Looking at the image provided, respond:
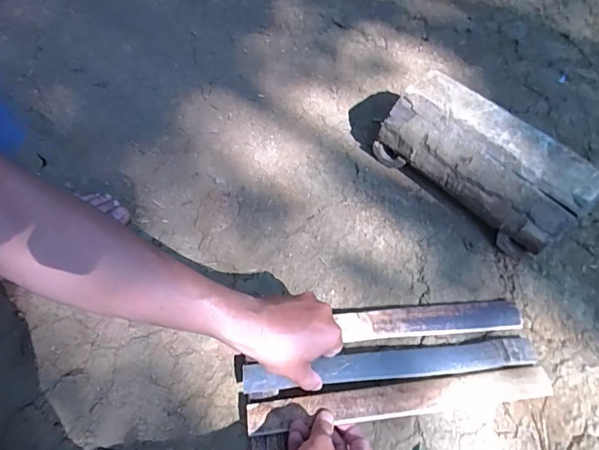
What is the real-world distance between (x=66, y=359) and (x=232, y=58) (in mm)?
639

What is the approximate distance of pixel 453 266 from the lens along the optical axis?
593mm

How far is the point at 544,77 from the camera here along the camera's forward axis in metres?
0.795

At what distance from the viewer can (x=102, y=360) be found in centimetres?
50.9

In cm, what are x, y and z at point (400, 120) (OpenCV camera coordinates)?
(14.9, -15.4, 62.4)

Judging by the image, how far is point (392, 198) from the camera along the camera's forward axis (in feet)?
2.144

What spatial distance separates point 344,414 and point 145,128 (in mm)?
569

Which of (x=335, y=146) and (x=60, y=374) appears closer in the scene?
(x=60, y=374)

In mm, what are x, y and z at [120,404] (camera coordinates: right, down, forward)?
(-205, 205, 485)

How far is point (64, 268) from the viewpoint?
13.23 inches

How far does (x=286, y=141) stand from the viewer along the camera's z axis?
0.732m

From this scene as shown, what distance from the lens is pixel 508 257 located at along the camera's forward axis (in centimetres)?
60.2

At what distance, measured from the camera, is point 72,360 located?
0.510m

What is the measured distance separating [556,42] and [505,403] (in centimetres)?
72.8

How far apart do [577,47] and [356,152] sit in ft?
1.758

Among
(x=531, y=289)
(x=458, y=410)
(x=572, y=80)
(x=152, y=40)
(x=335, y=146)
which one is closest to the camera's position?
(x=458, y=410)

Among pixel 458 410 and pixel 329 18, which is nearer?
pixel 458 410

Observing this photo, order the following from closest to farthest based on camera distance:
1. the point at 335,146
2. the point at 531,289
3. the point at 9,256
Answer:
the point at 9,256
the point at 531,289
the point at 335,146

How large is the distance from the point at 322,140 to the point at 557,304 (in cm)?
42.3

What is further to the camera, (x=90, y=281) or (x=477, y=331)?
(x=477, y=331)

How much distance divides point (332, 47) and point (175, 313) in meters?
0.689

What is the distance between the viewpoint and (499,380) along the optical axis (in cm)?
50.0

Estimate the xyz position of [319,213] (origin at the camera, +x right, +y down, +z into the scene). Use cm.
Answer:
(3.0, -1.8, 63.8)
